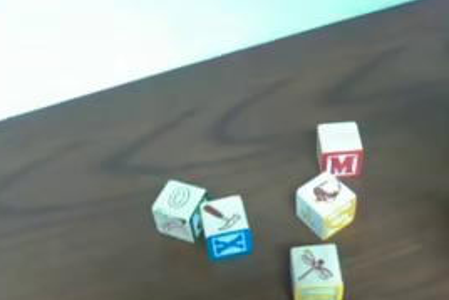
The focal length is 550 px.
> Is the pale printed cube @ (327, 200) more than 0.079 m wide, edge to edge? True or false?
false
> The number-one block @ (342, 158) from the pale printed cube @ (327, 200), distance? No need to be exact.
about 0.05 m
